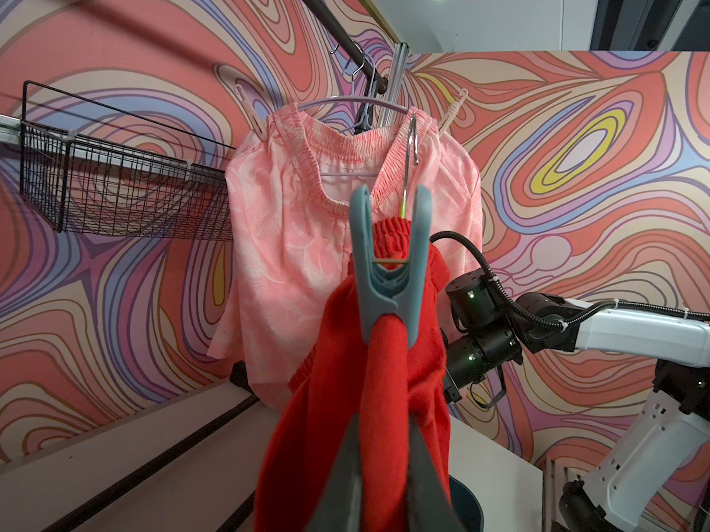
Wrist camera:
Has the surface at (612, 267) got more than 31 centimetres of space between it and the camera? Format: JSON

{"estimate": true}

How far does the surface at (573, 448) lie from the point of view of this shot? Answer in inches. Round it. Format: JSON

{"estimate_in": 28}

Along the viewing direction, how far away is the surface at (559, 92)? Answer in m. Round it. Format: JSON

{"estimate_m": 0.69}

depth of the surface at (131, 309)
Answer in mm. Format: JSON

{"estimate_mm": 587}

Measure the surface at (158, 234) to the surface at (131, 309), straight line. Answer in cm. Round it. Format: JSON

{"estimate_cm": 14}

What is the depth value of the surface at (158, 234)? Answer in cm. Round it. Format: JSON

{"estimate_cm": 58}

